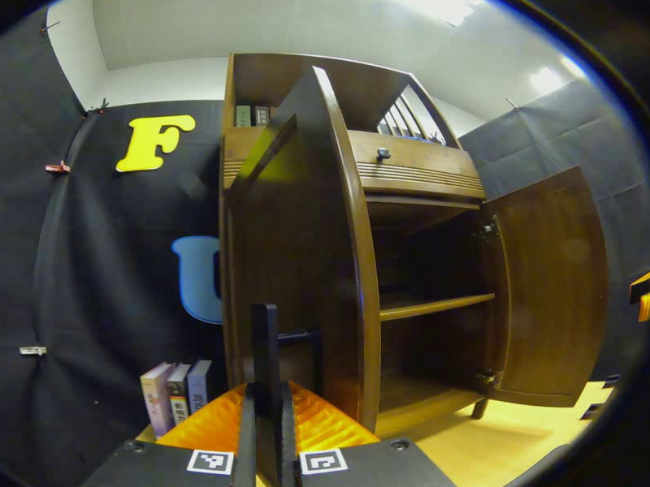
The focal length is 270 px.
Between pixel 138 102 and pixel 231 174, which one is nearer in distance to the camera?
pixel 231 174

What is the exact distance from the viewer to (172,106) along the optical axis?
88.0 cm

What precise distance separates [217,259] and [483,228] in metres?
0.786

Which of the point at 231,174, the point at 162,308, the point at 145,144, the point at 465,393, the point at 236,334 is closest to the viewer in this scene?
the point at 236,334

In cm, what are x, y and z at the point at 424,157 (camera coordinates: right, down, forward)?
(22.8, -21.2, 52.1)

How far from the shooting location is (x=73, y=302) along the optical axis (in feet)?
1.733

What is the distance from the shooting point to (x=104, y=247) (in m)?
0.630

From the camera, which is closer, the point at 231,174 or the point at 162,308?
the point at 231,174

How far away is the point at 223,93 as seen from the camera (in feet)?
3.535

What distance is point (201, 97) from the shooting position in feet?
3.311

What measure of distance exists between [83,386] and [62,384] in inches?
3.42

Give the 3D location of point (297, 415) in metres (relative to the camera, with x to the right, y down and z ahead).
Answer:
(-0.007, 0.083, 0.088)

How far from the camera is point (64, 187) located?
57.5 centimetres

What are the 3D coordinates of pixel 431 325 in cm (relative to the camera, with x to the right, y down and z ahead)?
(35.8, 28.6, 75.4)

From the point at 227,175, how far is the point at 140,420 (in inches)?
37.16

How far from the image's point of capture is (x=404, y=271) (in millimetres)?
842

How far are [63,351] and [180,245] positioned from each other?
0.626 m

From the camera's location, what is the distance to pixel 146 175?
2.466ft

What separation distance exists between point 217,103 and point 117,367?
1.306 metres

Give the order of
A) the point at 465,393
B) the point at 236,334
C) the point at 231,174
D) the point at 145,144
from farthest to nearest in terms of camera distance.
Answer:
the point at 145,144 > the point at 465,393 > the point at 231,174 > the point at 236,334

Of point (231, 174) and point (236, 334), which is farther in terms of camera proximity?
point (231, 174)

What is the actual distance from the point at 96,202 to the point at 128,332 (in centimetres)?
54.1

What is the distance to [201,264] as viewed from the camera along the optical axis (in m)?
0.771
